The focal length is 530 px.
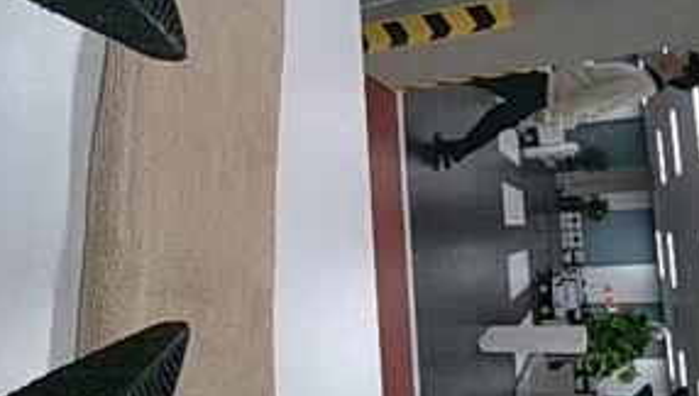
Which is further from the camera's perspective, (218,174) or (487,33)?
(487,33)

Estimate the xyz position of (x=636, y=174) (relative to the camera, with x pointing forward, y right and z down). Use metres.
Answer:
(8.782, 4.994, -0.404)

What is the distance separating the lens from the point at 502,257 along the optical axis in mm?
6022

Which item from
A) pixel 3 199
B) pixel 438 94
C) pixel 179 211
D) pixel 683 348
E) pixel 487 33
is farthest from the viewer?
pixel 683 348

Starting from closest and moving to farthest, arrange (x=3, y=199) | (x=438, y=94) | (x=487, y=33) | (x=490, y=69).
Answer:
(x=3, y=199)
(x=487, y=33)
(x=490, y=69)
(x=438, y=94)

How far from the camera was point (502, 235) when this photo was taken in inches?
237.36

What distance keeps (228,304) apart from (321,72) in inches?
10.56

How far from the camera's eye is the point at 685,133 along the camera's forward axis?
755.4 cm

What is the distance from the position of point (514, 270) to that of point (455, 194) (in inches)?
108.49

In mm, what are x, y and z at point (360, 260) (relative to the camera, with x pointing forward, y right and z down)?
(587, 14, 68)

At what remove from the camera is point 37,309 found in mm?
265

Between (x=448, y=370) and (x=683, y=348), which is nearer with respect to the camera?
(x=448, y=370)

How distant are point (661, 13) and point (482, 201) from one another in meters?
3.310

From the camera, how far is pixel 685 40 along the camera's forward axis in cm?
234.7

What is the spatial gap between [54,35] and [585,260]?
990.1 centimetres

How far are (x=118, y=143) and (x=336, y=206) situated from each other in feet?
0.912

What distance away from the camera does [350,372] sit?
548mm

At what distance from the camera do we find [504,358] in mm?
5606

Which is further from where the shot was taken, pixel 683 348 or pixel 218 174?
pixel 683 348

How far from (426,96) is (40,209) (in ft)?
12.190

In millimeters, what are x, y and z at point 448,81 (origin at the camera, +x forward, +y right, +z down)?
(2914, 556, -649)

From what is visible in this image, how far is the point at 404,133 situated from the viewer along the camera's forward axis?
132.24 inches

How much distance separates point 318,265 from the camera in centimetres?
50.6
